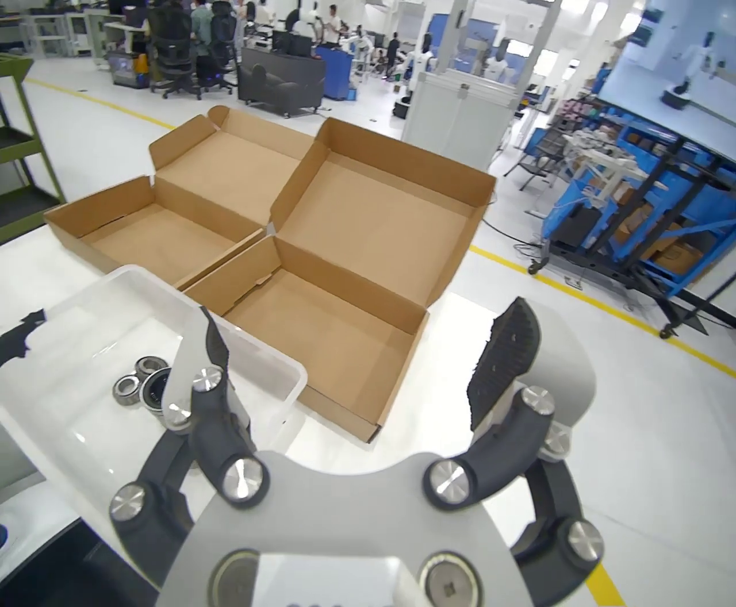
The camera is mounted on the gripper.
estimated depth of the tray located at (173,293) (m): 0.344
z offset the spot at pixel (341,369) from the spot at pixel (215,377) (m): 0.333
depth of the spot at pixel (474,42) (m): 1.780
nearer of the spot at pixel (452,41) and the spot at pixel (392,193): spot at pixel (392,193)
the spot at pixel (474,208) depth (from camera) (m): 0.456
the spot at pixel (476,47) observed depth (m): 1.788
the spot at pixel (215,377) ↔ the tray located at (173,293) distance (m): 0.326
